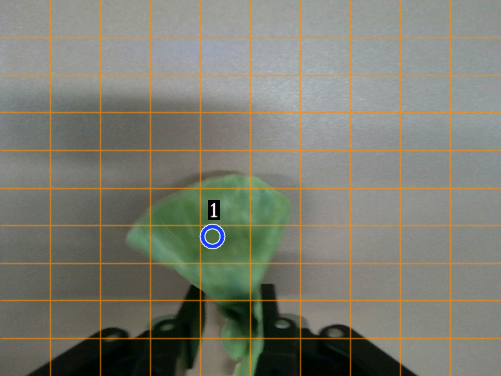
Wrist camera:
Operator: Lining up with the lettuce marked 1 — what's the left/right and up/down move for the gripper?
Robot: Left by 0.8 cm / up by 4.0 cm.
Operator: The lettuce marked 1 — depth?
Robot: 14.2 cm.
